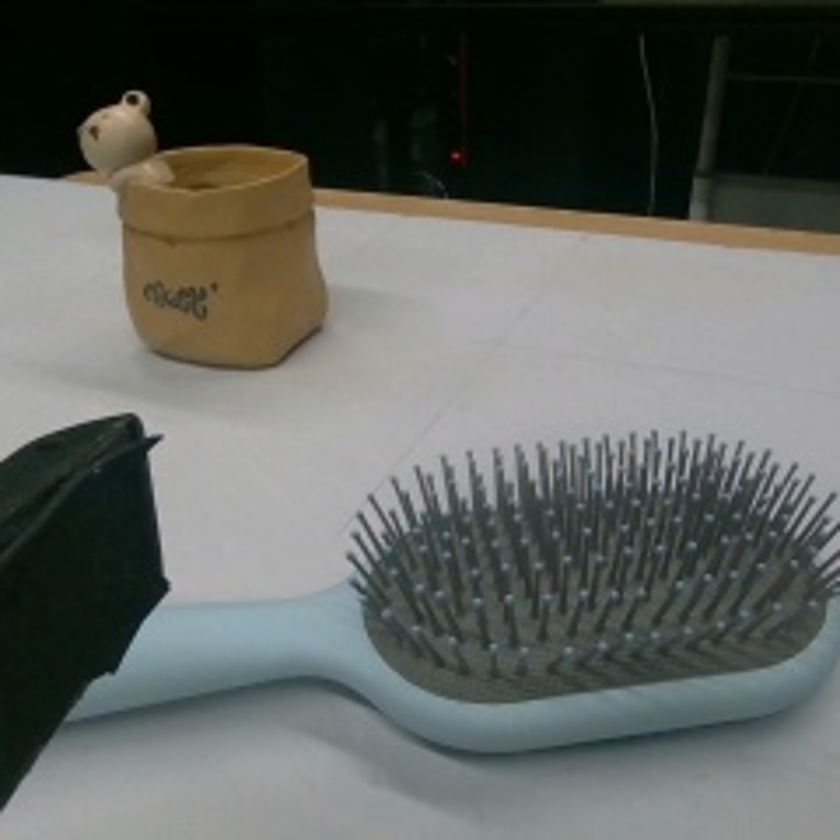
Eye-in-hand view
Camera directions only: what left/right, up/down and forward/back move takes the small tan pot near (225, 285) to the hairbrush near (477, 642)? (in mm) 97mm right, 102mm down and 135mm back
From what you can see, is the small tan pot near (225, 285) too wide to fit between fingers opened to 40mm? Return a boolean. true
